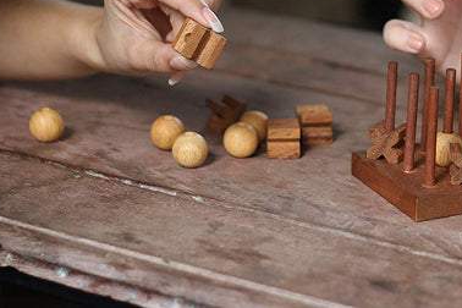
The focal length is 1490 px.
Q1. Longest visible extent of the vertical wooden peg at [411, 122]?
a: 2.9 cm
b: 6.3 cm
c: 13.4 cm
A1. b

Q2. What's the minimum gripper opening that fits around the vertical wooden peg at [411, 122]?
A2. 0.6 cm.

